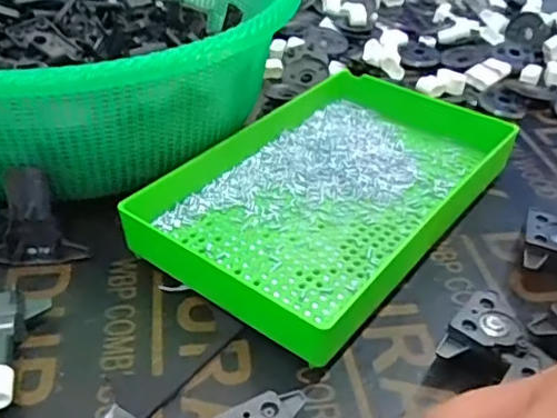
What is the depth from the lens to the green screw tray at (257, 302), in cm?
40.0
